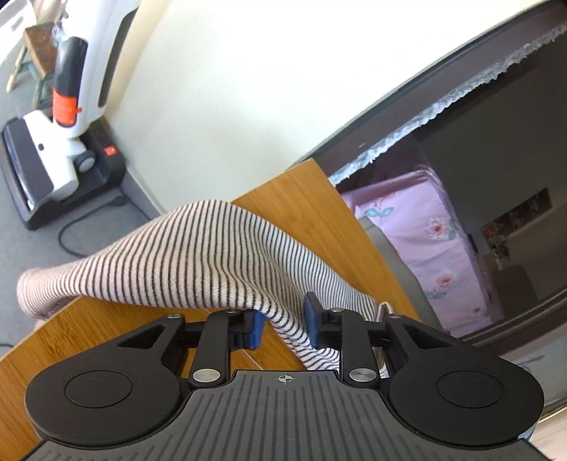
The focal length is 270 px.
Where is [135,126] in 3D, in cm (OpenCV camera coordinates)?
(-37.5, -27.5, 55.3)

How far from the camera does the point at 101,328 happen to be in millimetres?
101

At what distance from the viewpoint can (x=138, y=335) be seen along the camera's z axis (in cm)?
7.7

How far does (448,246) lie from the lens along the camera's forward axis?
107.6 centimetres

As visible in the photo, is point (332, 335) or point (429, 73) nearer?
point (332, 335)

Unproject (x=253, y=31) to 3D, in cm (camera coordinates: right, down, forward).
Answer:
(-5.4, -35.8, 36.2)

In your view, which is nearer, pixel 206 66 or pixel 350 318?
pixel 350 318

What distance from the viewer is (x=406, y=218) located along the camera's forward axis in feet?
3.588

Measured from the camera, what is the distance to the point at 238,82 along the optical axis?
16.67 inches

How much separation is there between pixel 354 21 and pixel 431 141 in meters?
2.871

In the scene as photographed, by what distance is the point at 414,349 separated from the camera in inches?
2.71

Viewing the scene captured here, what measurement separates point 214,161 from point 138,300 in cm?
45.8

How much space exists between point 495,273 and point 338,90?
10.484 feet

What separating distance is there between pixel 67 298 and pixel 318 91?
427mm

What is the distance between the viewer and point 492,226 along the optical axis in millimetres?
2723

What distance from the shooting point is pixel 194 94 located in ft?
1.526

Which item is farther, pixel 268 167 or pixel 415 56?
pixel 268 167
